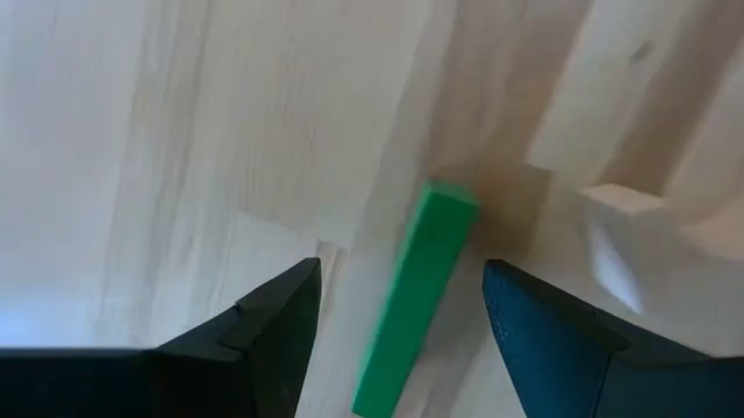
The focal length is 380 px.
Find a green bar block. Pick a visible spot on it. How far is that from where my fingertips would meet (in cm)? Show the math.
Where the fingertips would meet: pixel (409, 278), depth ≈ 11.0 cm
Green bar block: pixel (437, 231), depth ≈ 11.4 cm
Ahead = object depth - fingertip depth = 11.4 - 11.0 = 0.4 cm
Right of the fingertips ≈ 0.9 cm
Down from the fingertips ≈ -1.3 cm
Total distance = √(ahead² + right² + down²) = √(0.4² + 0.9² + (-1.3)²) = 1.6 cm
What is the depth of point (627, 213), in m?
0.124
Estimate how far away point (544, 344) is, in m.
0.078
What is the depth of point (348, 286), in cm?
14.1
